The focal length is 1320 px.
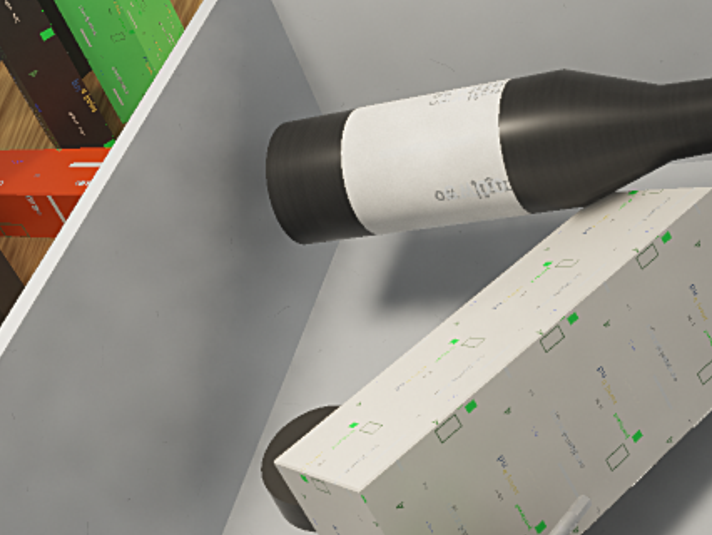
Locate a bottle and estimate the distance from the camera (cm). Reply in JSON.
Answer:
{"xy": [513, 147], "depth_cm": 55.2}

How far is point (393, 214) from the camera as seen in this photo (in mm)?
590

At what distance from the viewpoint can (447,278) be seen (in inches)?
26.83

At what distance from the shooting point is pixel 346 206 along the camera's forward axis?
0.59 metres

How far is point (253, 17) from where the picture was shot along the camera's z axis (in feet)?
2.17

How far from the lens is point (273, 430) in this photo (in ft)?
2.11

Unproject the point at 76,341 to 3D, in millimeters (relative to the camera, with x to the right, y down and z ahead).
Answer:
(-110, 29, 513)

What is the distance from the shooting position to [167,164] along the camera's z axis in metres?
0.58

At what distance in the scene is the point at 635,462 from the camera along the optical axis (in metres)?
0.51

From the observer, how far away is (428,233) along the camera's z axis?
71.4 centimetres

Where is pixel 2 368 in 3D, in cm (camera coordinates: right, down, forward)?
(-12.8, 3.7, 47.2)
